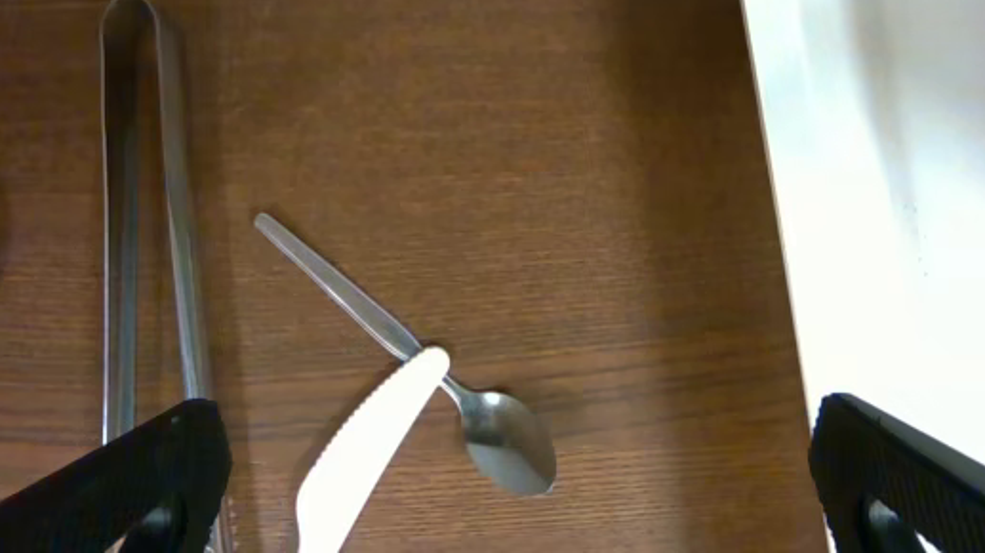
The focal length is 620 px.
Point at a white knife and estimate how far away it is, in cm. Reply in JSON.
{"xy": [351, 466], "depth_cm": 21.7}
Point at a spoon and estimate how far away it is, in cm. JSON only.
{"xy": [511, 449], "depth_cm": 21.0}
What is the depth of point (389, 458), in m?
0.220
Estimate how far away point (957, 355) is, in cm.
23.0
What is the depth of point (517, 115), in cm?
23.6
